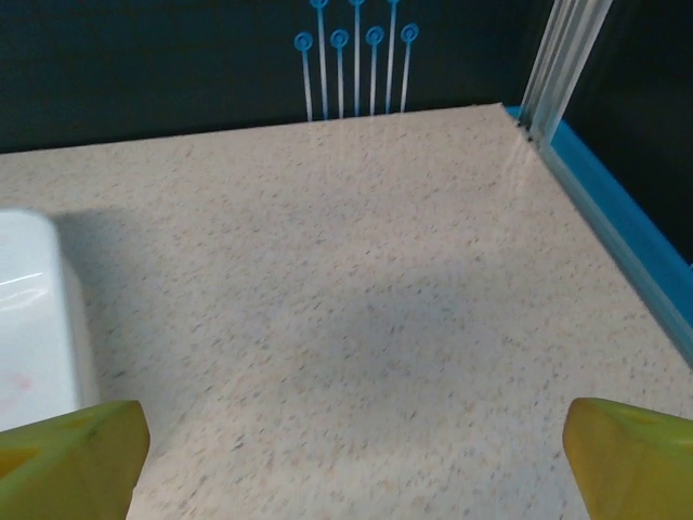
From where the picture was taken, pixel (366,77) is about 46 cm away.
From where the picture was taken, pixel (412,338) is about 31 cm away.
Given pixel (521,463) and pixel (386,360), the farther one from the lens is pixel (386,360).
